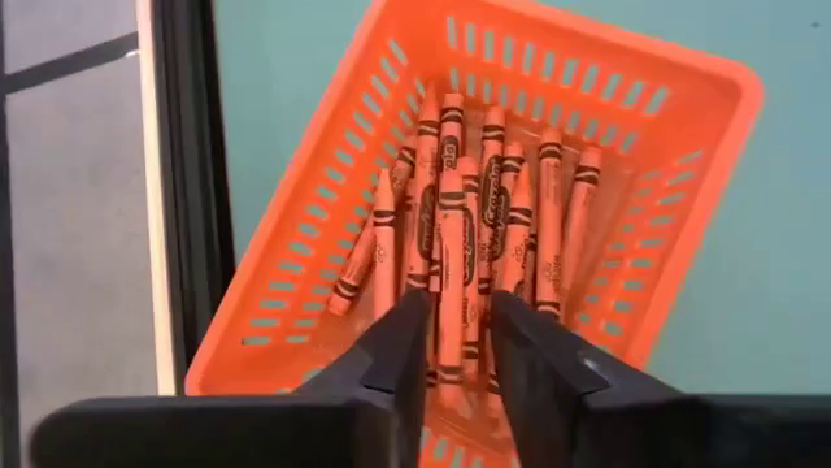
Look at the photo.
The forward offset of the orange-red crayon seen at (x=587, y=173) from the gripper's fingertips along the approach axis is 75 millimetres.
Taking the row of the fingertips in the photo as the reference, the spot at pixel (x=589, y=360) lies below it.
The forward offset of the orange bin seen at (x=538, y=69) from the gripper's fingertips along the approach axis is 67 millimetres.
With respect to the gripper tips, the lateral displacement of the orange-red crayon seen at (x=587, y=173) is 59 millimetres to the right.
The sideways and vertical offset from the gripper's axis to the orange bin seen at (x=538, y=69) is 33 millimetres to the right and 62 millimetres up.
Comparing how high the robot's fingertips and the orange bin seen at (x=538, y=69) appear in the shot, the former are lower.
